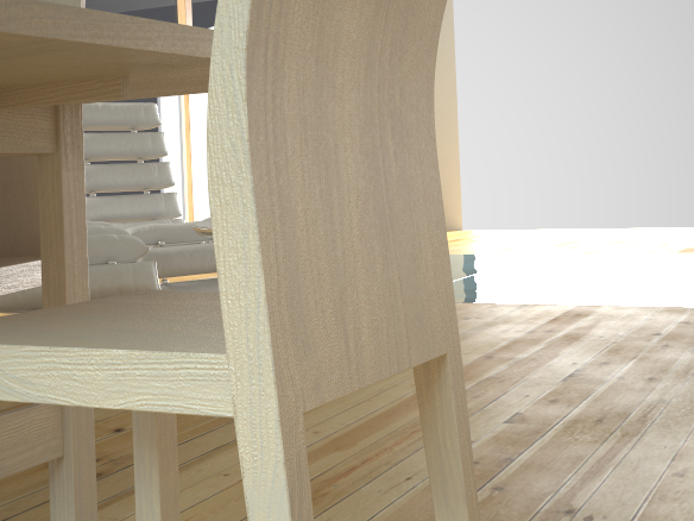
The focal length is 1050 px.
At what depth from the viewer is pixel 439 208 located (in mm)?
1111

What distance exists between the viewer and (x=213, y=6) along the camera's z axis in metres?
7.69

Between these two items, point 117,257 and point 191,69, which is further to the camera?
point 117,257

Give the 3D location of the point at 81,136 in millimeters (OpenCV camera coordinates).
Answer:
(-437, -204, 1723)

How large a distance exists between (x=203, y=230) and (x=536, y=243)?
4.32 metres

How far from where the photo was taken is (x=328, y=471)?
2094 millimetres

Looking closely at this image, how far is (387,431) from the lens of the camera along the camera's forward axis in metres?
2.39

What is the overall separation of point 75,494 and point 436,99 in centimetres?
845

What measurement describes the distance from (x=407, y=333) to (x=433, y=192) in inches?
6.5

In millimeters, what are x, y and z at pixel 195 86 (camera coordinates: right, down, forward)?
(-233, -267, 1603)

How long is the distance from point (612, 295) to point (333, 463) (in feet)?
8.99

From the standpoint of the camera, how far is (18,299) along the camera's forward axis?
11.2ft

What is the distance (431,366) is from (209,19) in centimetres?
690

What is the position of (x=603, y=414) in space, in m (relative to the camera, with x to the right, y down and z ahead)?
(0.59, 0.35, 2.46)

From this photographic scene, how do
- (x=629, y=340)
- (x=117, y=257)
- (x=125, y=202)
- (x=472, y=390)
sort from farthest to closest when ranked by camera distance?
(x=125, y=202)
(x=117, y=257)
(x=629, y=340)
(x=472, y=390)

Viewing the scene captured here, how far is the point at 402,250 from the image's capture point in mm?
1028

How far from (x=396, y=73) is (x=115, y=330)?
0.37 meters

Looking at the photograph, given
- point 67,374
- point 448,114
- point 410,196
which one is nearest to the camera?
point 67,374

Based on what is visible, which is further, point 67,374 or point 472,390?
point 472,390

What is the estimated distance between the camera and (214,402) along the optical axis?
0.85m

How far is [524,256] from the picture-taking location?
6.78 metres

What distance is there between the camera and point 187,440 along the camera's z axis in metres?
2.38
